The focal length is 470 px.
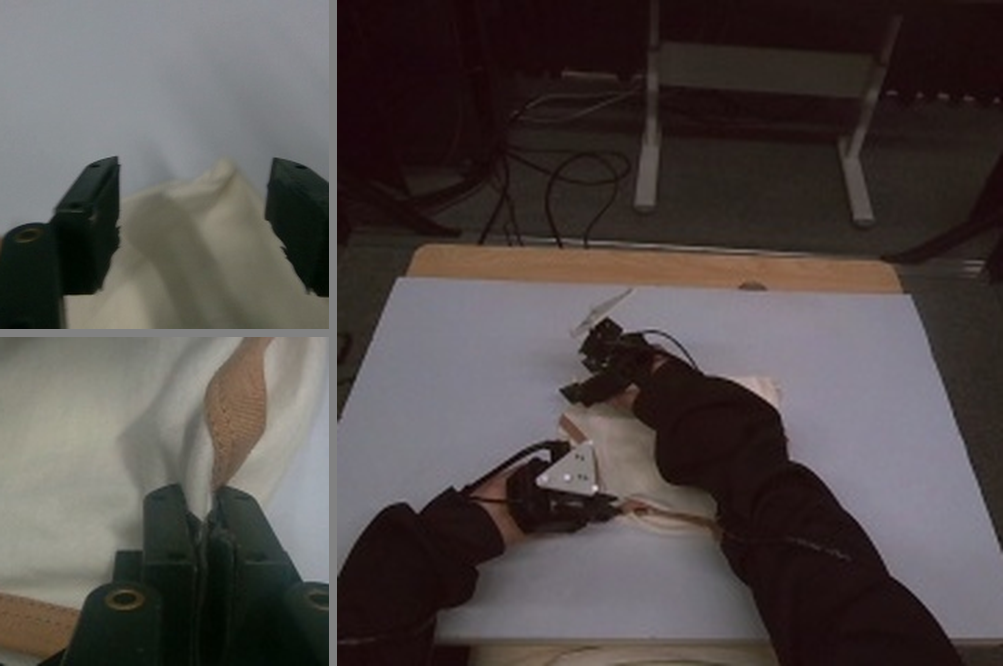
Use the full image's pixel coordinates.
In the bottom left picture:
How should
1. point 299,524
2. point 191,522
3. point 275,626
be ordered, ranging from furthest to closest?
point 299,524 → point 191,522 → point 275,626

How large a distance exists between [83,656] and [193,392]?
0.082 metres

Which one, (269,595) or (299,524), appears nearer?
(269,595)

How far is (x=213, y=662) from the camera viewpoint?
0.084 meters

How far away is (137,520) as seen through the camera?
0.106 m

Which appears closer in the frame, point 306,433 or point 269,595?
point 269,595

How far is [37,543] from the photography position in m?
0.100

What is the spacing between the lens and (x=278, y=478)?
0.121 meters

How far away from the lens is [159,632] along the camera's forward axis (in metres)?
0.065

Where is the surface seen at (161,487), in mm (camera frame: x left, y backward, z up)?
(1, -111, 3)

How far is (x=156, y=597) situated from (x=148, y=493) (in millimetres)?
42

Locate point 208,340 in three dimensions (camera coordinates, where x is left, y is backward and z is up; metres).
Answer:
(-0.013, -0.137, 0.046)

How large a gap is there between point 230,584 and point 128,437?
0.181 ft

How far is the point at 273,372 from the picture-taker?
0.424 feet

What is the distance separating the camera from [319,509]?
121 millimetres

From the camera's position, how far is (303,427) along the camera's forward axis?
12.7 cm

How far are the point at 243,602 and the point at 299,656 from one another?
0.014 m
